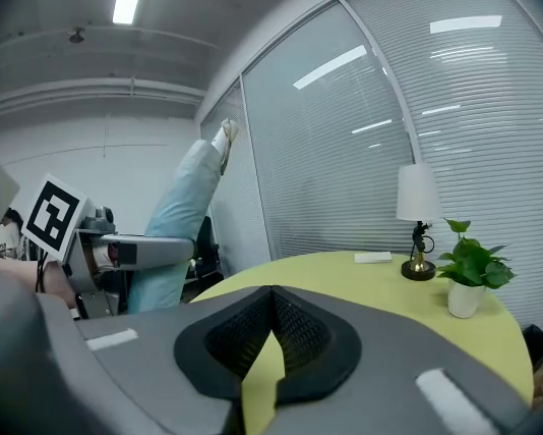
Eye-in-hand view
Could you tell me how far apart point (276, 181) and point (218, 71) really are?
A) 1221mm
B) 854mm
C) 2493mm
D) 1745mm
D)
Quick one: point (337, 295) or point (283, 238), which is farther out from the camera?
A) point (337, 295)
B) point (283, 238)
B)
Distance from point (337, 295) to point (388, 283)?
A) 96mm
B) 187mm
B)
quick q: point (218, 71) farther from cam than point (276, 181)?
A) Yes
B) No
A)
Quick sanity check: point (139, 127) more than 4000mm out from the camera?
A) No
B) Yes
A)
